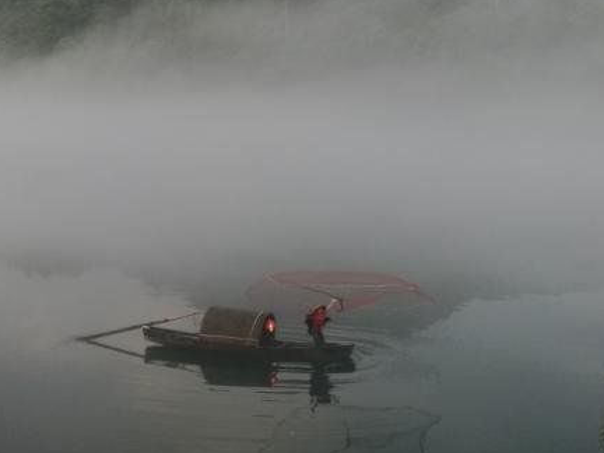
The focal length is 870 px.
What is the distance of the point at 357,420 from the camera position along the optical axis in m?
26.0

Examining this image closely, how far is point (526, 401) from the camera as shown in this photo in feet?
91.2

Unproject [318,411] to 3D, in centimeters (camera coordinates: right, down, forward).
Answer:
(47, 560, 2663)

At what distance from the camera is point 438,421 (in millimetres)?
26101

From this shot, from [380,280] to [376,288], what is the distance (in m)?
1.84

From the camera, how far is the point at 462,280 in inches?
1781

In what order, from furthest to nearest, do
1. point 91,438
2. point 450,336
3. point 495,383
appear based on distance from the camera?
point 450,336 → point 495,383 → point 91,438

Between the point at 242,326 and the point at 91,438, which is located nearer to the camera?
the point at 91,438

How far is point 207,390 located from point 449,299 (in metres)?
16.4

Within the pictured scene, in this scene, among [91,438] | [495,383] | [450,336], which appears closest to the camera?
[91,438]

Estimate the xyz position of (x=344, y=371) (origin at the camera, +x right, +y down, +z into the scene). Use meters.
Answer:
(1.44, 4.95, 30.10)

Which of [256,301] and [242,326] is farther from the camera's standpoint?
[256,301]

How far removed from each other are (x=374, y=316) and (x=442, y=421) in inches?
456

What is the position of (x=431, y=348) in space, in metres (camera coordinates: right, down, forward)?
(4.91, 4.65, 33.57)

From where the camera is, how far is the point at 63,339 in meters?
35.0

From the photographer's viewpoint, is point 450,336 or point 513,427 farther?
point 450,336

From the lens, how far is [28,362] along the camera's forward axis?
104 ft

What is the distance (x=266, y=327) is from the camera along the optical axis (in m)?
30.0

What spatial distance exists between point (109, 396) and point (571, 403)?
14.5m

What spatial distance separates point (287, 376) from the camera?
29224 mm

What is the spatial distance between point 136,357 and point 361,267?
17.9 m

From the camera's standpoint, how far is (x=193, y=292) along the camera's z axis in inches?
1683

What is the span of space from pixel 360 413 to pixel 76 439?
838 centimetres
